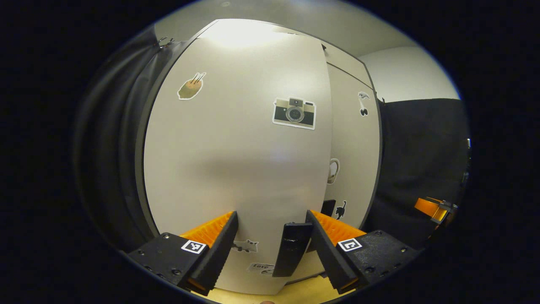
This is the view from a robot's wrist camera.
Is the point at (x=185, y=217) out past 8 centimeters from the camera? yes
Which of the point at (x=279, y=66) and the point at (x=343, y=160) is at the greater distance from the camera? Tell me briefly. It's the point at (x=343, y=160).
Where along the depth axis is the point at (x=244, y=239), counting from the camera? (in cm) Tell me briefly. Close to 13.7 centimeters.
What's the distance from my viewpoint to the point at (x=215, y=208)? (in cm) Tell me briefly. 13.4 centimeters, roughly.
